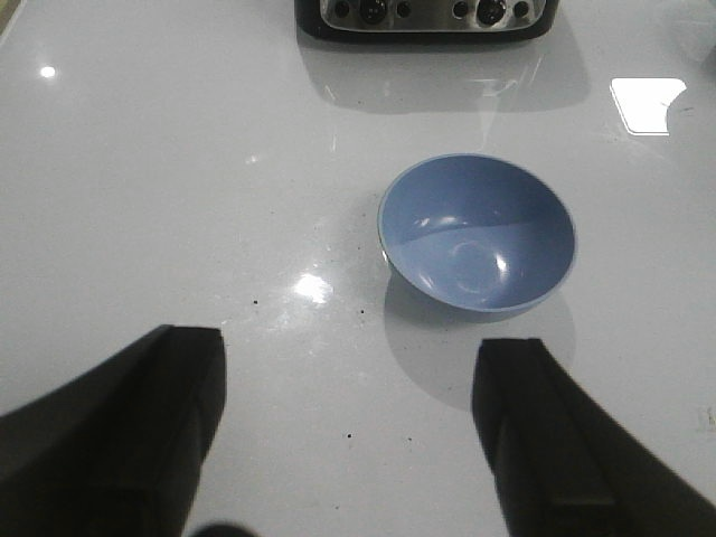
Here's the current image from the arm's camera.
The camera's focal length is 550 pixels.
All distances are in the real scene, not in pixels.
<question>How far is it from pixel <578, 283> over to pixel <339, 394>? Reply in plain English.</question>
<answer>Straight line: 19.9cm.</answer>
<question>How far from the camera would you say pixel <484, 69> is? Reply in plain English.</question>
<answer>Pixel <484, 69> sits about 55.9cm away.</answer>
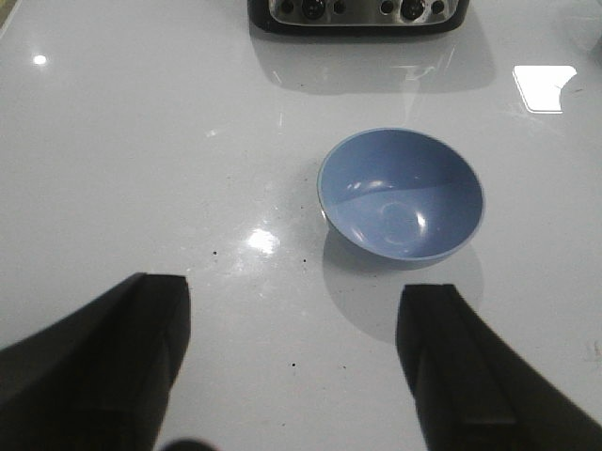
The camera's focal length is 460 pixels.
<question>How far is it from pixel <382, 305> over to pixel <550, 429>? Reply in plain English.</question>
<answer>Straight line: 31.4cm.</answer>
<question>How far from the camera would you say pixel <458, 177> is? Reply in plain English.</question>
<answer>Pixel <458, 177> sits about 40.1cm away.</answer>
